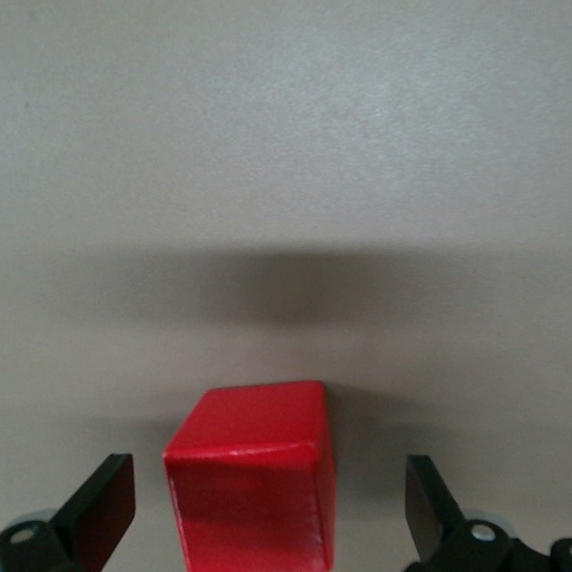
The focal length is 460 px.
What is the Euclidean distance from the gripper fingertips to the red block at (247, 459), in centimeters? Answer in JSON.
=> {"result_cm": 3.0}
